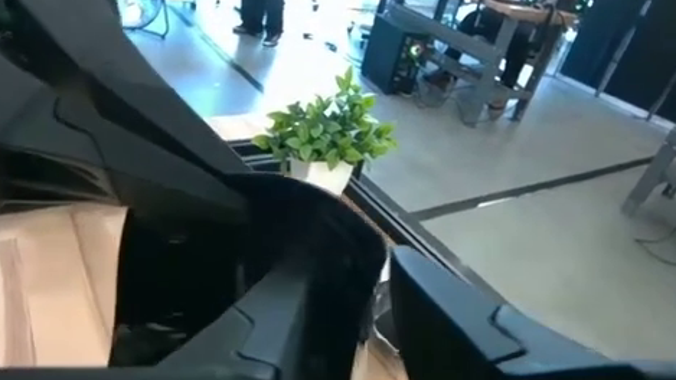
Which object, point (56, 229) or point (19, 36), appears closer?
point (19, 36)

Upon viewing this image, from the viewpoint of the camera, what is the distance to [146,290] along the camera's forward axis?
0.142 meters

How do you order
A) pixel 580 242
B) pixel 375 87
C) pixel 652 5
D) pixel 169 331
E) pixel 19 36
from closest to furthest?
pixel 19 36, pixel 169 331, pixel 580 242, pixel 375 87, pixel 652 5

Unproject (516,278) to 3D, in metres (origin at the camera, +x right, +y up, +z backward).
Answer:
(0.769, -0.383, -2.056)

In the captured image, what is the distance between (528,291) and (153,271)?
2.095 meters

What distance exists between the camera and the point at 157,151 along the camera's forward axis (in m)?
0.112

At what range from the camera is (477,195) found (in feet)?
8.606

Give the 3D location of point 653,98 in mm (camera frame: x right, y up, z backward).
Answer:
(2787, 809, -4242)

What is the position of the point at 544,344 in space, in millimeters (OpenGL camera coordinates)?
(27, -21, -64)

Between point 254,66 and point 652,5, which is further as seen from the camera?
point 652,5

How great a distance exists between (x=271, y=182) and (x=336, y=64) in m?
3.992

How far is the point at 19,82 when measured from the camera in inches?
3.95

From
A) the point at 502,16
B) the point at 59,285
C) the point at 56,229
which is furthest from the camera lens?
the point at 502,16

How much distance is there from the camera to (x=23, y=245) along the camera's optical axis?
1.494 ft

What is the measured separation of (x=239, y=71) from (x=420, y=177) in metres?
1.563

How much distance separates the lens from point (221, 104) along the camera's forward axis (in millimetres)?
2800

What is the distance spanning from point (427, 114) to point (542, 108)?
1358mm

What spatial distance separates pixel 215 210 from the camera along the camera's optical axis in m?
0.119

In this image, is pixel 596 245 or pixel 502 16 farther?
pixel 502 16

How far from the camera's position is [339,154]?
574mm

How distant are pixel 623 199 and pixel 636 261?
2.309 ft

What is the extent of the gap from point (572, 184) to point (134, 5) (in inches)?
134.27

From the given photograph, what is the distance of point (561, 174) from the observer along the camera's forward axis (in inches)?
122.15
